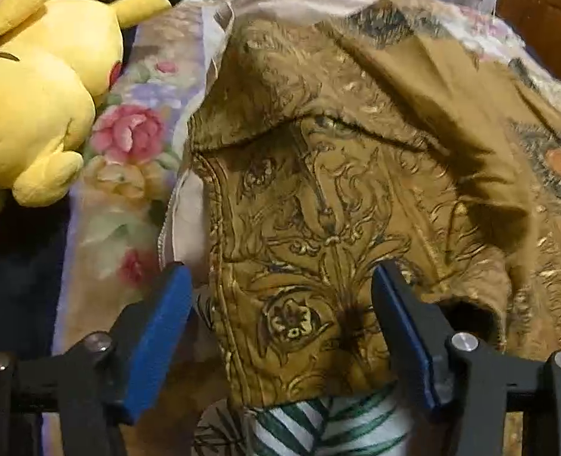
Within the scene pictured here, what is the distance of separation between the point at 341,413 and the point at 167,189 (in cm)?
38.2

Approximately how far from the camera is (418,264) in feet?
0.431

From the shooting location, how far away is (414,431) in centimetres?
11.2

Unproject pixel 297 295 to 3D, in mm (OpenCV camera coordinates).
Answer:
(5, 22, 119)

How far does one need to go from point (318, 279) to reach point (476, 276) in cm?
5.4

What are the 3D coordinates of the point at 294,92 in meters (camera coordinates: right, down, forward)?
(0.006, -0.056, 0.146)

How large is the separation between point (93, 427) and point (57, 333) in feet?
1.156

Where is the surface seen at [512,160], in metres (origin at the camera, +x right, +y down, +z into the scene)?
(0.107, -0.028, 0.143)

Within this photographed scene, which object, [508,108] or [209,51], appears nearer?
[508,108]

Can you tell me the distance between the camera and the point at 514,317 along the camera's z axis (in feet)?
0.360

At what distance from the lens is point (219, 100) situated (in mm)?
185

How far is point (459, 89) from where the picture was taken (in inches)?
6.39

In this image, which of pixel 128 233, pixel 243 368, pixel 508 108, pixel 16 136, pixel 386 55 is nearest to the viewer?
pixel 243 368

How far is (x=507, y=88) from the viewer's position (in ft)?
0.829

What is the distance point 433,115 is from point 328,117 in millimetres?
55

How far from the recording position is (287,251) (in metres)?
0.124

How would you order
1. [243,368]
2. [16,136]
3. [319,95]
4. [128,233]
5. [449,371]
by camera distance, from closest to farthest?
[449,371], [243,368], [319,95], [16,136], [128,233]

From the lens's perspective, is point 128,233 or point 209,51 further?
point 209,51

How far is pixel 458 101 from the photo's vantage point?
158mm

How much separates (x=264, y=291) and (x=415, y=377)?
59 millimetres

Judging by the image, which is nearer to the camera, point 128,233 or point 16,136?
point 16,136

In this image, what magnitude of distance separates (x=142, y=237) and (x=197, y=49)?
47.4cm

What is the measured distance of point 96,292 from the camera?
360 mm
